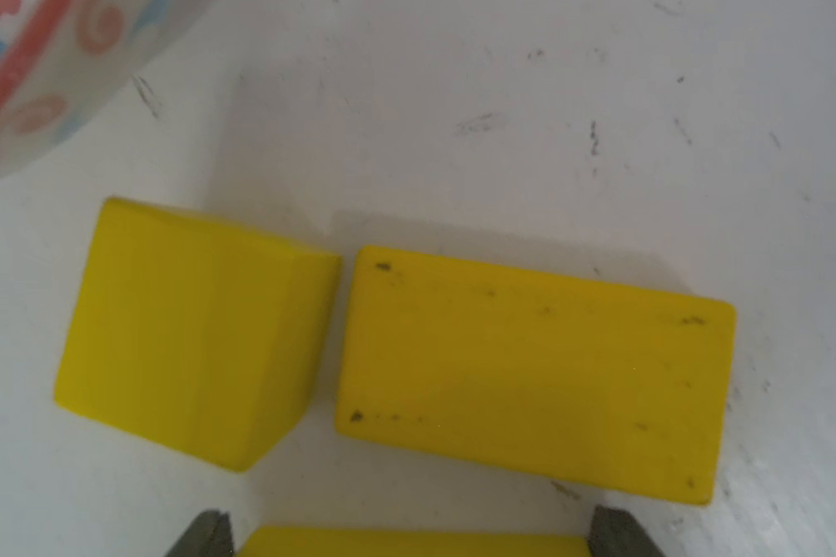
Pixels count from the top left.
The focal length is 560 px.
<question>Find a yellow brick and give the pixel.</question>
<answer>(x=532, y=369)</answer>
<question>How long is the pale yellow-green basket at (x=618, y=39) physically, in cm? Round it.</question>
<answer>I can't find the pale yellow-green basket in this picture.</answer>
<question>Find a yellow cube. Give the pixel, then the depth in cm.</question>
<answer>(x=196, y=334), 8 centimetres</answer>
